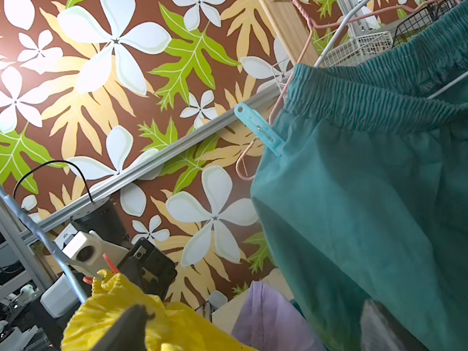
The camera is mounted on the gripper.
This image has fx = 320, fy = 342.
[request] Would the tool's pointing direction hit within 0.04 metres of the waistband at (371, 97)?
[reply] No
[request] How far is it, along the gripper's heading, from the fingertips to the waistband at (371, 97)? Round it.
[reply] ~19 centimetres
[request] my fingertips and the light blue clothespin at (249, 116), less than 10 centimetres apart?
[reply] No
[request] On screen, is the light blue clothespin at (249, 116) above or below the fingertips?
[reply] Above
